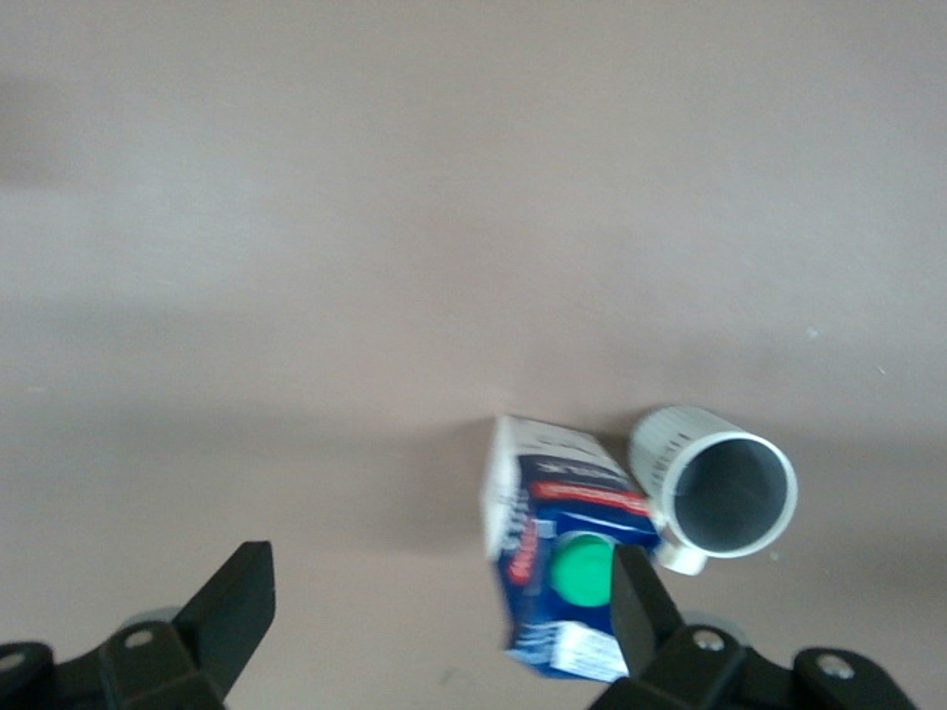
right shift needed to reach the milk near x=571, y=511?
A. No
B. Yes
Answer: B
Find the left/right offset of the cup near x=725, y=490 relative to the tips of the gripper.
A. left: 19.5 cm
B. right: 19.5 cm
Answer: B
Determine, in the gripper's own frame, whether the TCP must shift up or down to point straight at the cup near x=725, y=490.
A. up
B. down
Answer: B
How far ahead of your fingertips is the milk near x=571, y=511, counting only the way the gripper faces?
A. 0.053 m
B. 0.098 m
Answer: B
